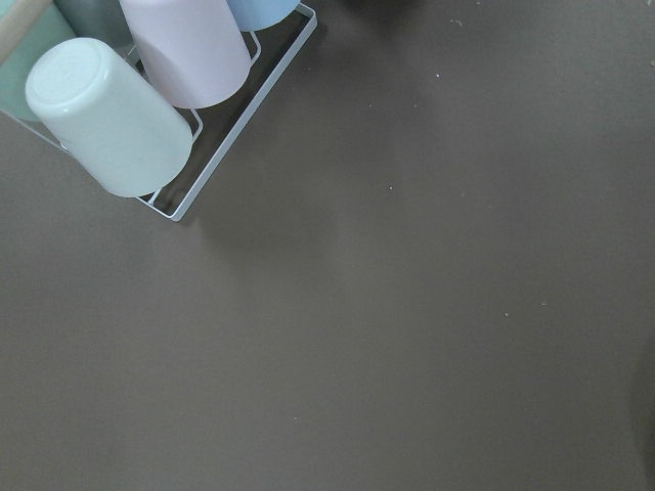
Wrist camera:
- distance camera to the spot at x=466, y=353 (cm): 37.3
- distance from the spot at x=138, y=224 to the spot at x=560, y=406 (cm): 37.5
- sensor-to-spot at x=566, y=18 distance (cm): 41.8
- nearest to cam (the spot at x=560, y=406|the spot at x=20, y=190): spot at x=560, y=406
